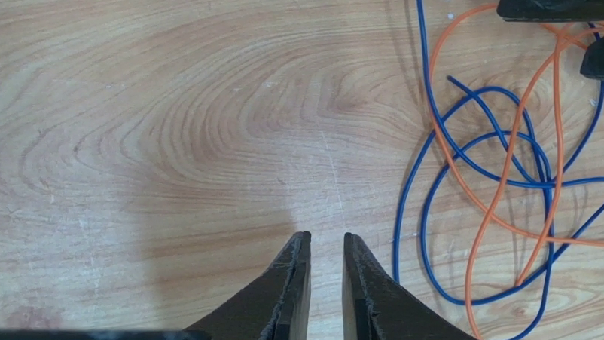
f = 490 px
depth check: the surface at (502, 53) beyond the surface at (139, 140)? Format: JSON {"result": true}
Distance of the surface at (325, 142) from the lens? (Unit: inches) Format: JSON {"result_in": 7.1}
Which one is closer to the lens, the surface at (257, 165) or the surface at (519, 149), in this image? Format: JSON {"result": "surface at (257, 165)"}
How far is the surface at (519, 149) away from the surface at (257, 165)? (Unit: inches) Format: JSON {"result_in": 4.5}
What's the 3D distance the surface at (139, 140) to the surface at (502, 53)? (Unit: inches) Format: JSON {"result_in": 5.8}
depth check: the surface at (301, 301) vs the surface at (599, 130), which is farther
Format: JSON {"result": "surface at (599, 130)"}
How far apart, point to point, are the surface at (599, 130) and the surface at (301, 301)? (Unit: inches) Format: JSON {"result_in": 7.4}
